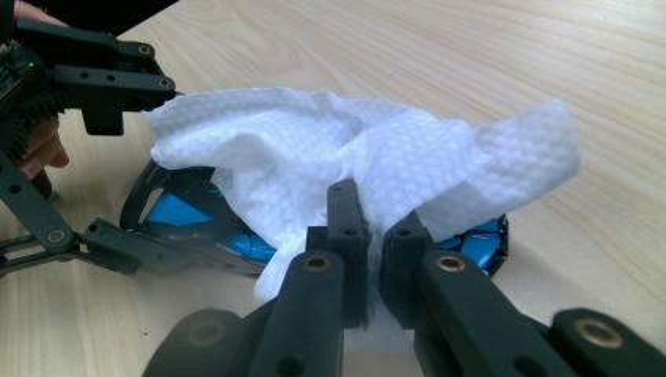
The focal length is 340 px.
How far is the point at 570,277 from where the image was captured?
4.45 inches

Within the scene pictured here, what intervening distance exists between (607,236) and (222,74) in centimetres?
24.6

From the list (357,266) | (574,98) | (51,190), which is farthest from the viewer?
(51,190)

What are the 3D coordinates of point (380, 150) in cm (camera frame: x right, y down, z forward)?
(1.3, -1.1, 9.5)

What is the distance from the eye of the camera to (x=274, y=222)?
0.360 feet

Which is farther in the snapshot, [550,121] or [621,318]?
[621,318]

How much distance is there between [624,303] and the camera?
0.105m

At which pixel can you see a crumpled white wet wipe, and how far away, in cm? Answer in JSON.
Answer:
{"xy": [369, 157], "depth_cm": 9.7}

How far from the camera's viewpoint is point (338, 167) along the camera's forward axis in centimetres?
10.3

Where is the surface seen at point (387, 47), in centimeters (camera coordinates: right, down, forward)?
(3.5, -8.9, 21.6)

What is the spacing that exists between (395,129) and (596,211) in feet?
0.282

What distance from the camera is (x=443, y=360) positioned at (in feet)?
0.202

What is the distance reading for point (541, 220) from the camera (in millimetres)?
127

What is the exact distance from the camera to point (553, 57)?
0.567ft

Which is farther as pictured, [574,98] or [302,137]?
[574,98]

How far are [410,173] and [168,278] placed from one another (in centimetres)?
12.8

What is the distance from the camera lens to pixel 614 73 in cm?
15.7

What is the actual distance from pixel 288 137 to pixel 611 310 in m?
0.115
